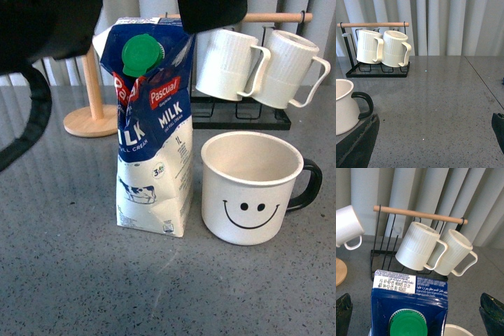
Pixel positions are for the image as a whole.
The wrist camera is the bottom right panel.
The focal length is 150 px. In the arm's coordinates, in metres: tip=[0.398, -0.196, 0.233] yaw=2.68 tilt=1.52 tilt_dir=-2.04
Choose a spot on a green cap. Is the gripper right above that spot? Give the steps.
Green cap: pixel (408, 330)
Spot straight below the gripper: (402, 321)
Gap right in the image ≈ 0.006 m
Gap up in the image ≈ -0.003 m
Image right, in the arm's axes = (cos(yaw), sin(yaw)) = (cos(2.68), sin(2.68)) = (-0.895, 0.445)
Image up, in the arm's axes = (-sin(yaw), cos(yaw)) = (-0.445, -0.895)
Move = gap right · image right + gap up · image up = 0.006 · (-0.895, 0.445) + (-0.003) · (-0.445, -0.895) = (-0.004, 0.005) m
Target = tip + move = (0.398, -0.196) + (-0.004, 0.005) = (0.394, -0.191) m
Length of the move = √((-0.004)² + 0.005²) = 0.006 m
Lined up (within 0.02 m)? 0.006 < 0.02, so yes
